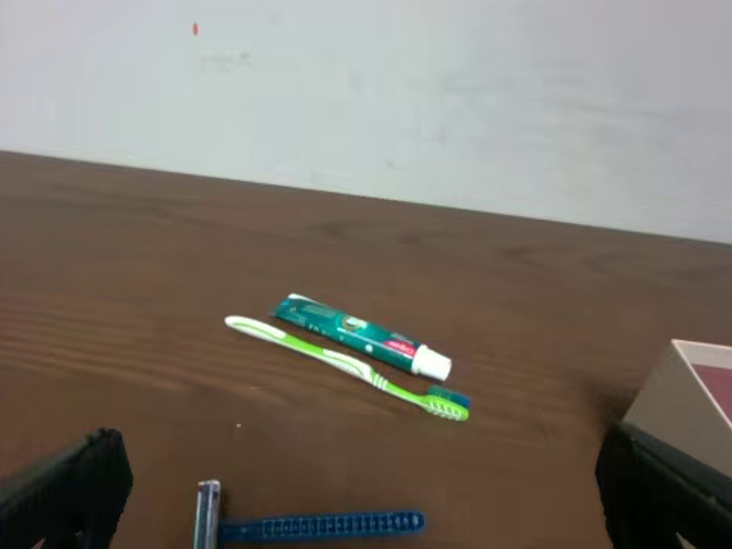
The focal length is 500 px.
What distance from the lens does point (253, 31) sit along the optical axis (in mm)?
527

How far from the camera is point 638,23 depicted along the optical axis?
511 millimetres

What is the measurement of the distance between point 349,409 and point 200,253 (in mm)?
225

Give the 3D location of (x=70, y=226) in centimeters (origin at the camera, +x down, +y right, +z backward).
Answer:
(-4.7, -28.6, -46.9)

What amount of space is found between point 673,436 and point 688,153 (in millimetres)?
443

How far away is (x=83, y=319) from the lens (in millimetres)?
359

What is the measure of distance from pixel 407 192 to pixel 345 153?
0.298ft

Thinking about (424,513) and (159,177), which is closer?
(424,513)

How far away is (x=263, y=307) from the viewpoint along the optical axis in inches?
15.78

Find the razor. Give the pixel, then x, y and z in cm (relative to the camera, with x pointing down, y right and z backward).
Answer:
(304, 525), at (12.5, -3.1, -24.5)

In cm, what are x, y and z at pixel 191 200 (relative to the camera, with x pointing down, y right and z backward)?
(-8.3, -19.6, -54.8)

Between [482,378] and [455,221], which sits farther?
[455,221]

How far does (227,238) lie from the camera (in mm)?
488

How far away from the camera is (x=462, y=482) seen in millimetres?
285

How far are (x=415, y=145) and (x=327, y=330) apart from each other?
302 mm

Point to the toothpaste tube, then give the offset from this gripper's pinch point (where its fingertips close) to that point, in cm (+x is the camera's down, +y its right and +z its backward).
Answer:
(363, 336), offset (1.1, 0.2, -26.5)

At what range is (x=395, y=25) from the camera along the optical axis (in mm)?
520

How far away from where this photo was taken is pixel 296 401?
1.048 ft

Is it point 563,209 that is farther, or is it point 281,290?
point 563,209
